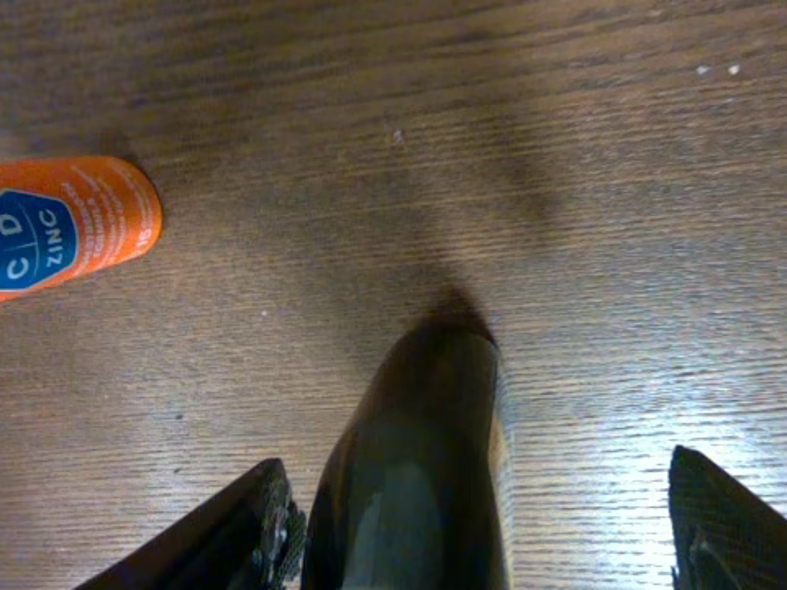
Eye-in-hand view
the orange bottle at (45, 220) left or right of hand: left
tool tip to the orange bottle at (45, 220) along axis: 3.2 cm
